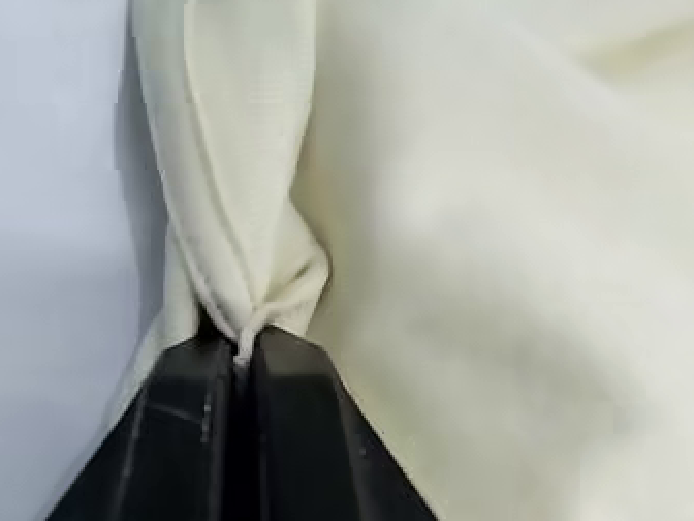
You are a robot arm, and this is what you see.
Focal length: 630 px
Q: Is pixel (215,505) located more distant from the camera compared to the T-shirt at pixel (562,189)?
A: No.
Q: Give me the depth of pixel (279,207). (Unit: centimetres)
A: 9.4 cm.
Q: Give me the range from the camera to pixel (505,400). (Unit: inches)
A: 3.8 in.
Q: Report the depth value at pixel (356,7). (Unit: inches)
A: 4.0 in.
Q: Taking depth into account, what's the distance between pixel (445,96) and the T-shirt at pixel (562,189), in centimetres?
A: 2.5 cm.
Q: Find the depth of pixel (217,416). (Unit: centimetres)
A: 6.8 cm.
